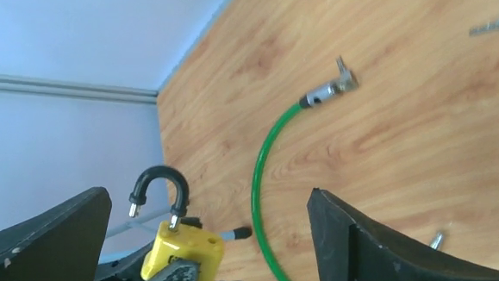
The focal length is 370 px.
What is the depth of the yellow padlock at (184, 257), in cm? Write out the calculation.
True span ≈ 4.2 cm
Edge pixels: (153, 248), (217, 268)
Span in the image = sqrt((217 - 153)^2 + (268 - 248)^2) = 67 px
Distance = focal length * true span / span in the image = 370 * 4.2 / 67 = 23.2 cm
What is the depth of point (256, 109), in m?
0.589
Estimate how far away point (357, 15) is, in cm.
42.5
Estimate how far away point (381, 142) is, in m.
0.395
